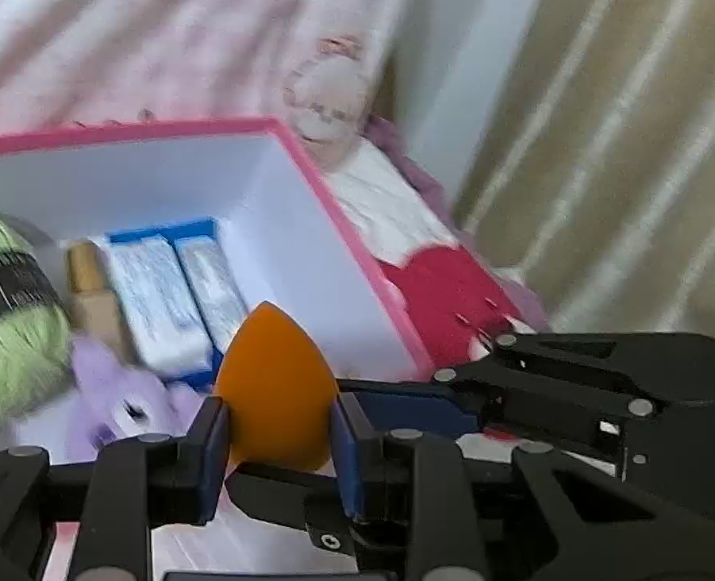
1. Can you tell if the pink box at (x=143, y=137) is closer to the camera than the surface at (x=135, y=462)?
nope
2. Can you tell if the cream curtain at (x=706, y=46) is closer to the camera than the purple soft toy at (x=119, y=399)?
nope
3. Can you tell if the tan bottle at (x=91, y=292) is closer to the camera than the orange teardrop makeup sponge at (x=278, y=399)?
nope
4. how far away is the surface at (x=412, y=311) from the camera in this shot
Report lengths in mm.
Close to 489 mm.
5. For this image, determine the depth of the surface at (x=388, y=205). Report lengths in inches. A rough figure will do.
Roughly 22 in from the viewpoint.
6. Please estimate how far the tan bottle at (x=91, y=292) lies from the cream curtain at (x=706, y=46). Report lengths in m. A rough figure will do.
Best guess: 0.73 m.
